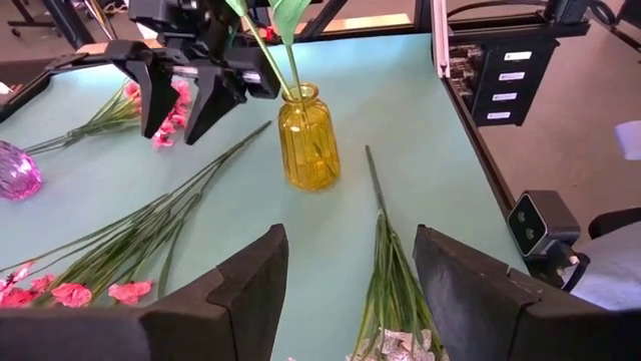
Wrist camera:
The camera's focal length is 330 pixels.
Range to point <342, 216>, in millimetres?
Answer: about 341 mm
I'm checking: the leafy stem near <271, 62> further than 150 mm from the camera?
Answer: yep
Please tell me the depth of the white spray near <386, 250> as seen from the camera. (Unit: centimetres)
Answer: about 28.8 cm
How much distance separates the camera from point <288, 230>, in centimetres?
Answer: about 33.5 cm
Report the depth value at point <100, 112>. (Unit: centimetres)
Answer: about 52.0 cm
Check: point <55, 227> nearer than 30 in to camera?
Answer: yep
